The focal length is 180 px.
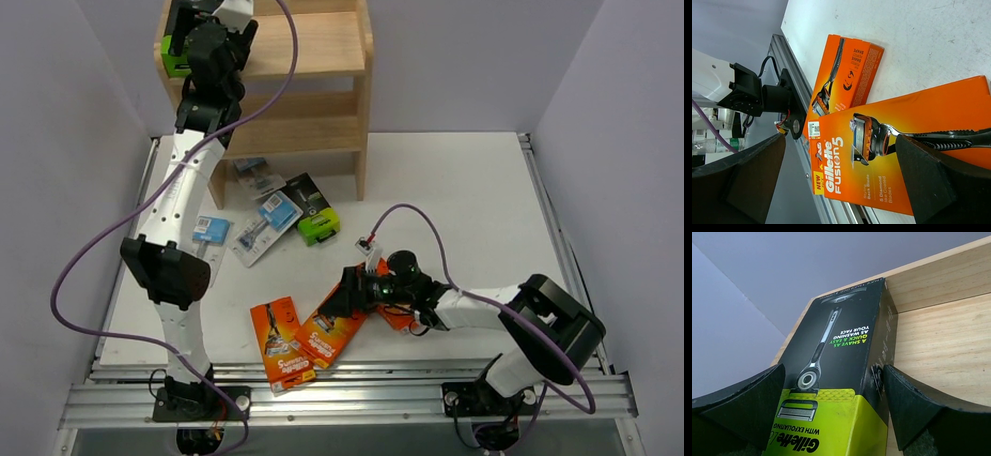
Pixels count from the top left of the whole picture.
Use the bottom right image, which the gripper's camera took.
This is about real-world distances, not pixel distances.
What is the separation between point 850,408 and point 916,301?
0.523ft

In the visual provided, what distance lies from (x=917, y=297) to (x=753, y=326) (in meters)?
0.377

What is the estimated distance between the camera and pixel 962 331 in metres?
0.169

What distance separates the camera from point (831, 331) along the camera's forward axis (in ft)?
0.565

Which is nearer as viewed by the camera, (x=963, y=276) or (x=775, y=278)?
(x=963, y=276)

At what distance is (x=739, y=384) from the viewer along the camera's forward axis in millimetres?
98

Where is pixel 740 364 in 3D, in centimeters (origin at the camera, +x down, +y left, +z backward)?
(4.2, 22.4, -40.7)

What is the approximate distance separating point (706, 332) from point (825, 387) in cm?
34.6

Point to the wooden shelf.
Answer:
(944,339)

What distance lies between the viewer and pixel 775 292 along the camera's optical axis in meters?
0.400

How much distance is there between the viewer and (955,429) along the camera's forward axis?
5.8 centimetres

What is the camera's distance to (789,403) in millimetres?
134

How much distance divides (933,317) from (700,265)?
1.418 feet

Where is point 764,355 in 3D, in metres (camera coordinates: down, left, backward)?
(0.023, 0.191, -0.458)

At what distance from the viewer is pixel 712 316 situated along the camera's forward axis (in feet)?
1.208

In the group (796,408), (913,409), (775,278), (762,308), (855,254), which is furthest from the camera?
(762,308)

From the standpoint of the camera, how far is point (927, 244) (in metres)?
0.251

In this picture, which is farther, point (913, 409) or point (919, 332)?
point (919, 332)
